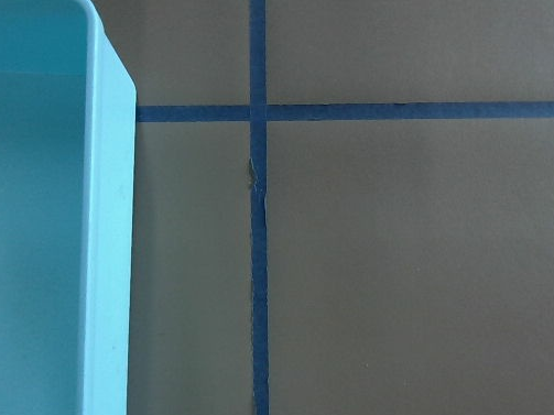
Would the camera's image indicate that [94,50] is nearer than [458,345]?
Yes

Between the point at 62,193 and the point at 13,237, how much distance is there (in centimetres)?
4.1

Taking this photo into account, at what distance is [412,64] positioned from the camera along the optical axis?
33.0 cm

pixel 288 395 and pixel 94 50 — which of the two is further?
pixel 288 395

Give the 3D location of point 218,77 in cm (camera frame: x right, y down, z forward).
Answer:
(-3.7, -8.3, 32.7)

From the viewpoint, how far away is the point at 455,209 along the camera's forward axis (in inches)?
12.92

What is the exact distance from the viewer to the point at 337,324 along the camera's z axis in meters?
0.325

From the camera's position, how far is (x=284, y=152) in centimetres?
32.7

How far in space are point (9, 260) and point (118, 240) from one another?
9.1cm

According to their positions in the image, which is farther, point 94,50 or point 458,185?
point 458,185

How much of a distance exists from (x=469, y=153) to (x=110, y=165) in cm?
22.0

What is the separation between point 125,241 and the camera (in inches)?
11.76

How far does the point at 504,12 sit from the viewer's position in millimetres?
332

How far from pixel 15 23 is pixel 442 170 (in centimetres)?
25.5

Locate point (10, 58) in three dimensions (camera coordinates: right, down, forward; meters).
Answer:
(-0.157, -0.088, 0.303)

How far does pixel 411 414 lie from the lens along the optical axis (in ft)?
1.064

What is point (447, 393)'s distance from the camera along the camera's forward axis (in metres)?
0.325

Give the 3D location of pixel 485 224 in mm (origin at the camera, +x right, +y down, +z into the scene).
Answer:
(134, 11, 328)

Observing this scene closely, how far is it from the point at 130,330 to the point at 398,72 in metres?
0.238

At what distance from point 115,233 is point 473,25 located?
0.256m

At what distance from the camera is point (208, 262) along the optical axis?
32.4cm
